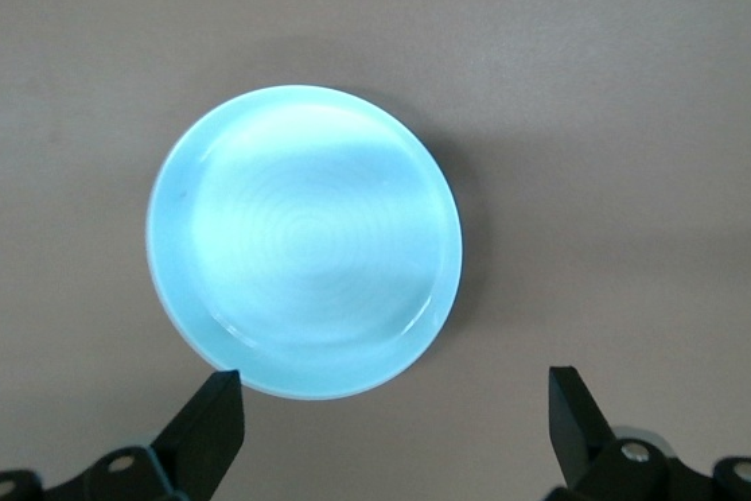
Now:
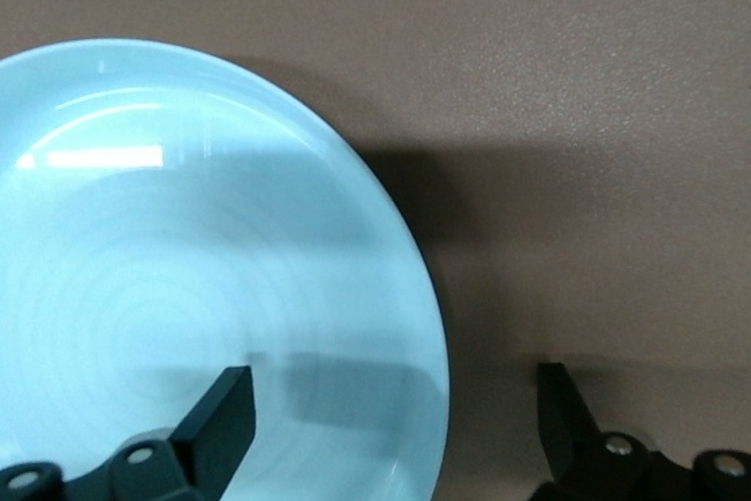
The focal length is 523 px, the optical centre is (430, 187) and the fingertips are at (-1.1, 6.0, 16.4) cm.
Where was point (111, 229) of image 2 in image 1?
[281, 179]
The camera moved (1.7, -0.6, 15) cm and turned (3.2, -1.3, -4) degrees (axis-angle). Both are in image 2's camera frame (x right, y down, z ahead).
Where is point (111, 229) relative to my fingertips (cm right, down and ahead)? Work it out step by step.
Same point in image 1: (281, 179)
Lens distortion: small
Corrected for the turn = (281, 179) rotated by (-3.2, 1.3, 4) degrees = (294, 198)
Shift in x = 294 - 111 = 183 px
Pixels from centre = 294 - 430 = -136 px
Depth = (focal length * move right - pixels from centre * move ahead) / shift = (523 * 1.7 - (-136) * 15) / 183 = (889.1 - (-2040)) / 183 = 2929.1 / 183 = 16.0 cm
Right of the camera = (x - centre x) * depth / focal length = (111 - 430) * 16.0 / 523 = -9.8 cm
Down from the camera = (y - centre y) * depth / focal length = (229 - 187) * 16.0 / 523 = 1.3 cm
Offset = (right, down, depth) - fingertips = (-9.8, 1.3, 16.0) - (-1.1, 6.0, 16.4) = (-8.7, -4.7, -0.4) cm
If I closed now, would that point be between the fingertips? no
